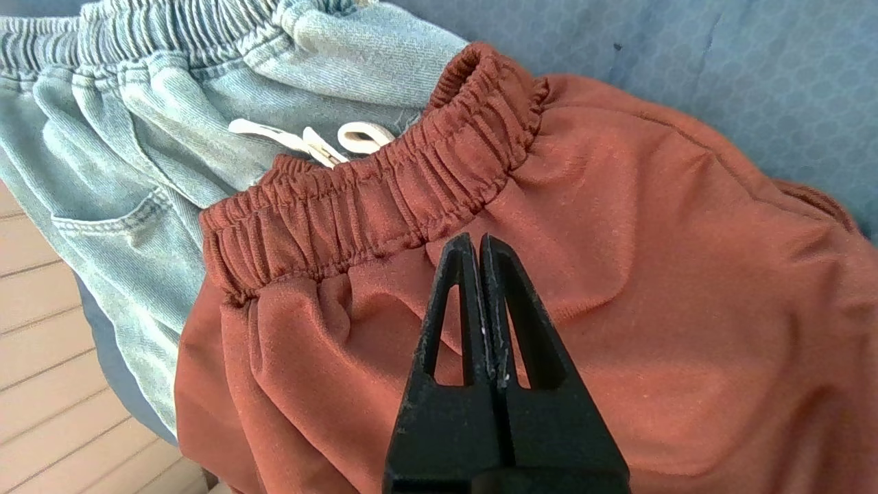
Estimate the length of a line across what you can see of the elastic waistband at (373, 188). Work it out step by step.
True size ≈ 15.0 cm
Opposite edges: (214, 281), (547, 88)
Size in the image = √((547 − 214)² + (281 − 88)²) = 385 px
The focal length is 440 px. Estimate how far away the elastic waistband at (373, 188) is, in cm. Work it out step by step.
Distance = focal length × true size ÷ size in the image = 440 × 15.0 ÷ 385 = 17.1 cm
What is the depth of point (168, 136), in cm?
26.0
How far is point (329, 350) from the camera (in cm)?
16.0
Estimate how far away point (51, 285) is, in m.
1.018
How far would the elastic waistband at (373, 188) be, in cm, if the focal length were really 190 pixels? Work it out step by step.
Distance = focal length × true size ÷ size in the image = 190 × 15.0 ÷ 385 = 7.4 cm
